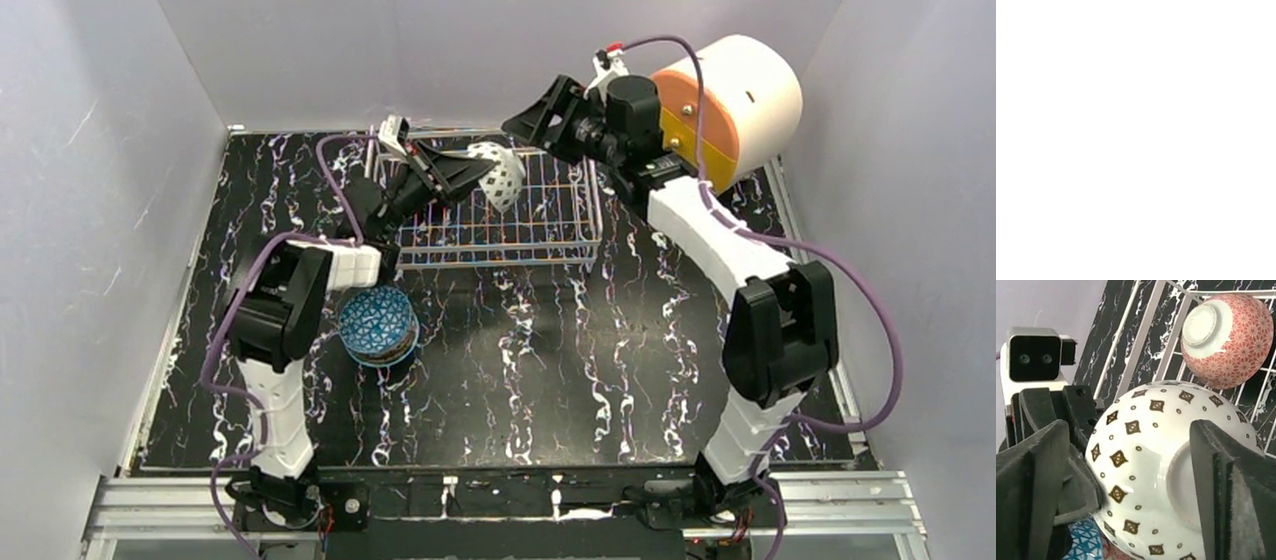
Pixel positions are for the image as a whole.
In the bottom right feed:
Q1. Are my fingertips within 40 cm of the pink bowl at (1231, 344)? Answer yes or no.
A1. Yes.

